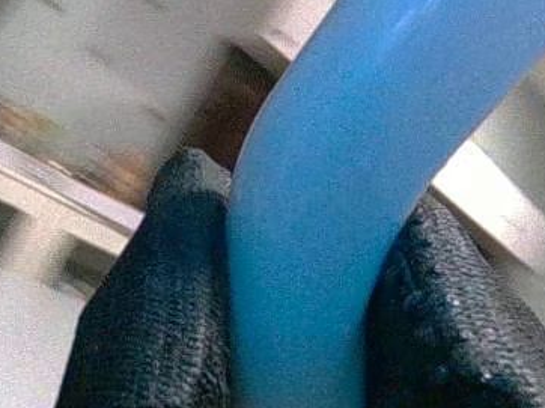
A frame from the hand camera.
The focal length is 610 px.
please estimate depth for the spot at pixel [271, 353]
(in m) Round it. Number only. 0.08
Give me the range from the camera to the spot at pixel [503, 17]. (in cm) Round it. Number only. 7
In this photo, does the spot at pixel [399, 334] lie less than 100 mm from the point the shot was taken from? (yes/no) Yes.
